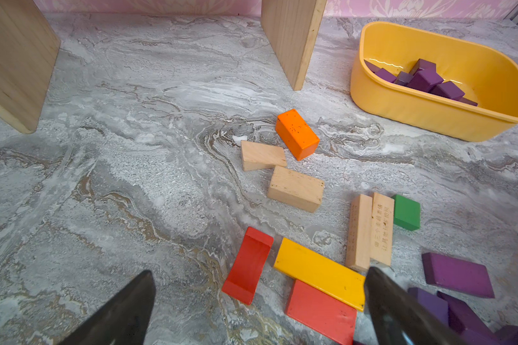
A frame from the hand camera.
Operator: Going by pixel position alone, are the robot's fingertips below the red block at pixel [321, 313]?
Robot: No.
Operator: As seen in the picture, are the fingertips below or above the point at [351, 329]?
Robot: The fingertips appear above the point at [351, 329] in the picture.
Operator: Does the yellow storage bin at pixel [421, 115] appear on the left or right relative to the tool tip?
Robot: Confirmed: right.
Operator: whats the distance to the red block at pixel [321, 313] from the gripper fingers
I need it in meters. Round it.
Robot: Distance is 0.14 m.
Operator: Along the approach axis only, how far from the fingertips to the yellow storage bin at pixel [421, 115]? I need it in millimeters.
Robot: 241 mm.
